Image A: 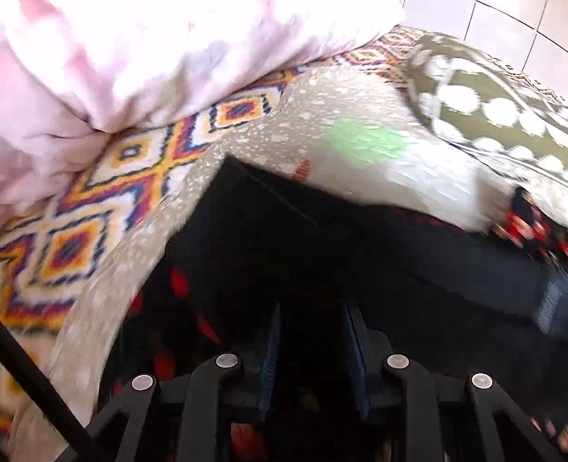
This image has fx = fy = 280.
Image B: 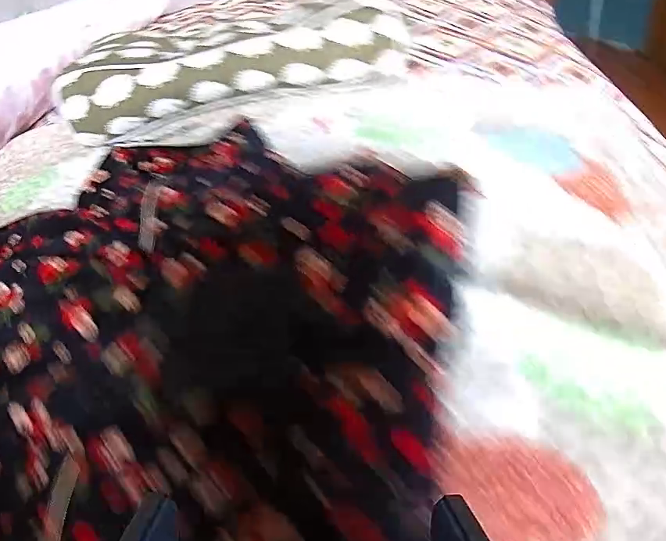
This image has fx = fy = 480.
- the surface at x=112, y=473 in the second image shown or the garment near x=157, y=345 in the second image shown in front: The surface at x=112, y=473 in the second image shown.
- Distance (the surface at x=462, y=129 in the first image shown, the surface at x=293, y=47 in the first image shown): 0.241 meters.
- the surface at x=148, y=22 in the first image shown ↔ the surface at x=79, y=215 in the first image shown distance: 0.198 meters.
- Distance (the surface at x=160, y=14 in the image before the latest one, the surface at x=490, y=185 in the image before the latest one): 0.379 meters.
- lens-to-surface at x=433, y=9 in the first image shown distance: 1.108 meters.
